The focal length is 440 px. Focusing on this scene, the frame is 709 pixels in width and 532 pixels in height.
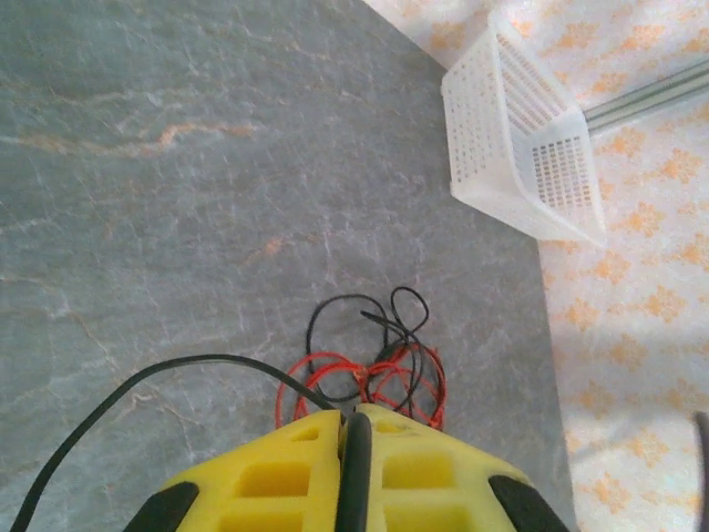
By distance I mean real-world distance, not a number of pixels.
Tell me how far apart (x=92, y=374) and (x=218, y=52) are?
26.8 cm

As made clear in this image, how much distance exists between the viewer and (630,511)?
0.662 meters

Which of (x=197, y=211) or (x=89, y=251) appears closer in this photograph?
(x=89, y=251)

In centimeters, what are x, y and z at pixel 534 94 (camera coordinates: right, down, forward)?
(30.2, -28.0, 70.5)

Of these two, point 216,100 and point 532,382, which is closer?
point 216,100

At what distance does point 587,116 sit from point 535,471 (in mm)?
603

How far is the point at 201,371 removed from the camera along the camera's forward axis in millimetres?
297

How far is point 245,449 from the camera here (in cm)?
7.3

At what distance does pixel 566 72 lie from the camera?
2.232 feet

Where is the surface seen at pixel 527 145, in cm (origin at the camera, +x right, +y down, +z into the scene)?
(32.9, -22.3, 79.8)

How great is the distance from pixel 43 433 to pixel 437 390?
360 mm

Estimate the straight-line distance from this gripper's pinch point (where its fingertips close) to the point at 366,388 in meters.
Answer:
0.297

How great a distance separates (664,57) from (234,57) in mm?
652

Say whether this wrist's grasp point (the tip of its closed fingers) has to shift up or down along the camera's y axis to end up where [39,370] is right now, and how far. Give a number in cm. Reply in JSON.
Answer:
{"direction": "down", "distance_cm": 2.1}

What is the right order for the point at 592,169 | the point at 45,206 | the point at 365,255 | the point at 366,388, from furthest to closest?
the point at 592,169 → the point at 365,255 → the point at 366,388 → the point at 45,206

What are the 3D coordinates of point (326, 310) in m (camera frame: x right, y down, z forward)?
(-0.020, 0.039, 0.388)

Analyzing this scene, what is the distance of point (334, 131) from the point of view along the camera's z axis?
0.444 meters

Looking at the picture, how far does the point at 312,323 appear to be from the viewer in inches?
14.65

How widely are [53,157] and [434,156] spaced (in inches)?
17.29

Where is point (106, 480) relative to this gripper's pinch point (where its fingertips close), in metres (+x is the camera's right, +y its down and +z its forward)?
(-0.139, 0.087, 0.152)

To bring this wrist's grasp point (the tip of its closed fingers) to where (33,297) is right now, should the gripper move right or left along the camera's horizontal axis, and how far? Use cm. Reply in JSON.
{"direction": "left", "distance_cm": 17.6}

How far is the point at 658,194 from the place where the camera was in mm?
702

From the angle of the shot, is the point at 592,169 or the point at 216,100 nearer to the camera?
the point at 216,100

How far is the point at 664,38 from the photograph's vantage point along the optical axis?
617 mm

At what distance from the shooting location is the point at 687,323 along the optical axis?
650mm

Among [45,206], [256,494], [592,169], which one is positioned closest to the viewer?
[256,494]

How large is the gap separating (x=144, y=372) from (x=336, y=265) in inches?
7.57
